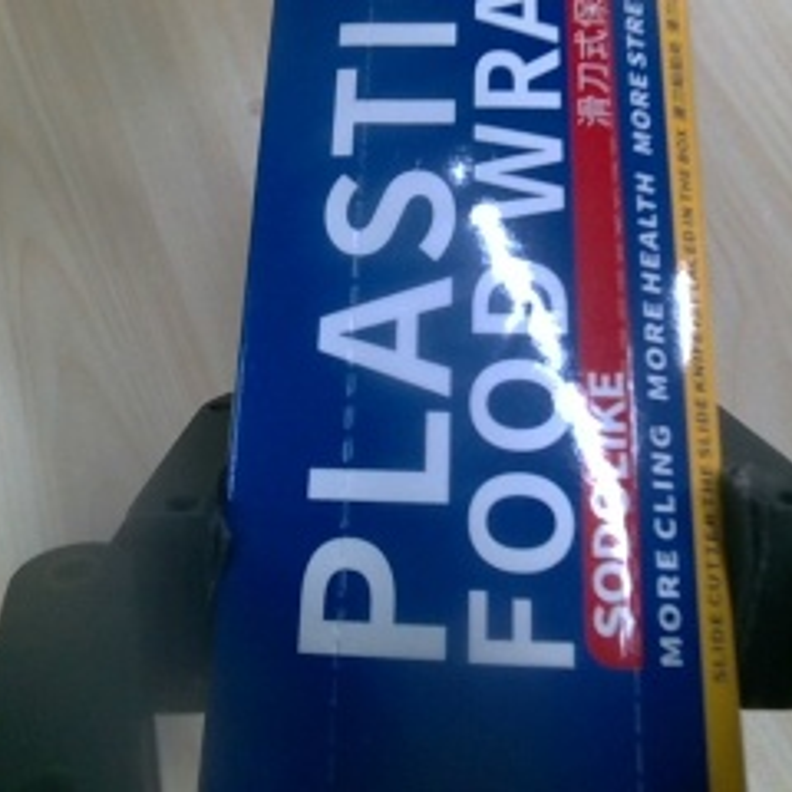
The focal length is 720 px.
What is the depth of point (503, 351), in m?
0.066
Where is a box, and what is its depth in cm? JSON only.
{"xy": [473, 638], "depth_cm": 6.2}
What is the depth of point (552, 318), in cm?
6.7
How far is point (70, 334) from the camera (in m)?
0.206
